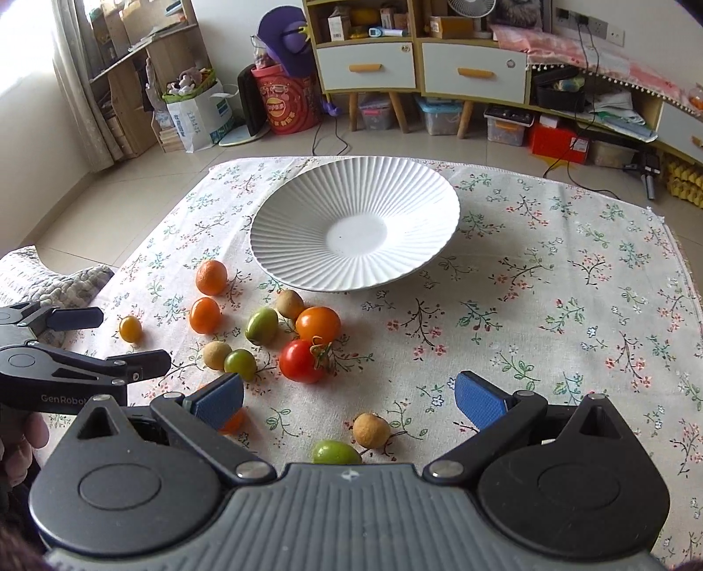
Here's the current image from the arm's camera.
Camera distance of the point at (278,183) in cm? 44.0
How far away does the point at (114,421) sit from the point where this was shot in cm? 6.2
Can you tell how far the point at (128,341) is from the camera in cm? 29.9
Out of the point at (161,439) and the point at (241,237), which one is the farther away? point at (241,237)
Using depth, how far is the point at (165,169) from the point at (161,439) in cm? 177.4
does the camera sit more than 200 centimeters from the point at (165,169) No
